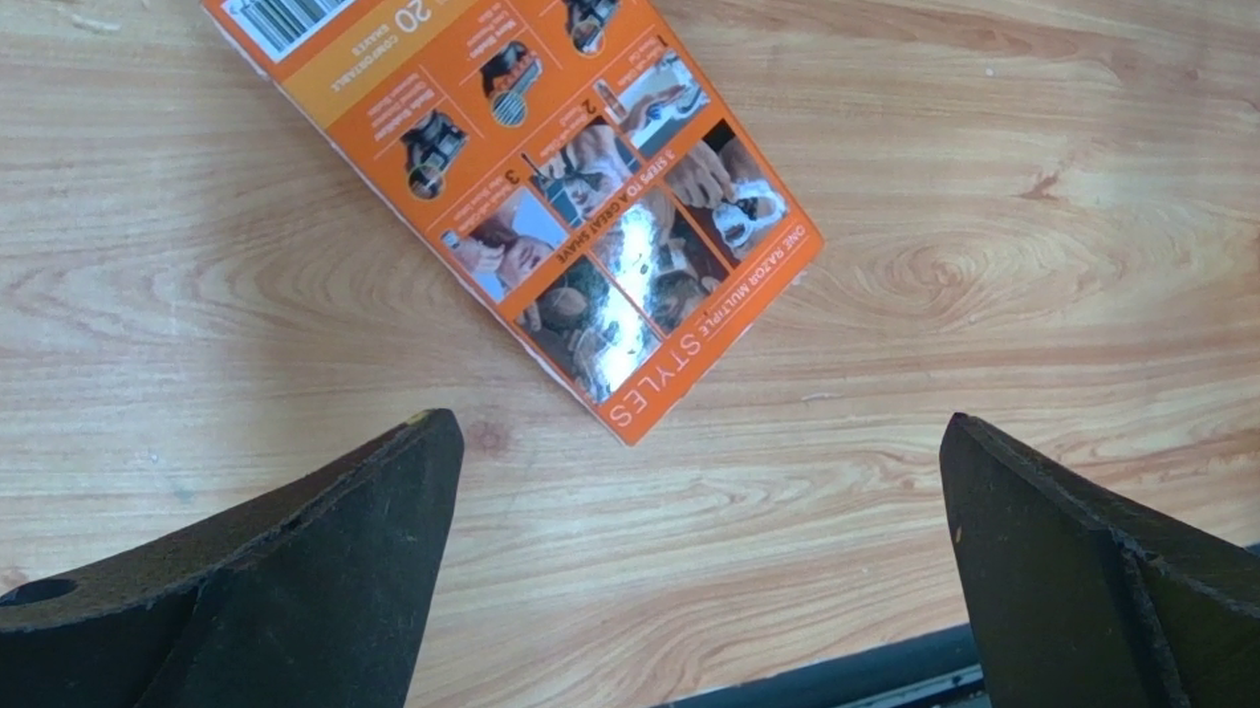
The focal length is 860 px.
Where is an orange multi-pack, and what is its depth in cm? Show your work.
Pixel: (435, 8)
Opposite edges: (410, 226), (645, 1)
Size in pixels = √((645 - 410)² + (226 - 1)²) = 325 px
Physical size ≈ 9.7 cm
Distance = focal length · physical size / size in pixels = 860 · 9.7 / 325 = 25.7 cm
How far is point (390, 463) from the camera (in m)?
0.116
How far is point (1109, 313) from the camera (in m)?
0.416
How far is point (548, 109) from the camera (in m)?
0.253
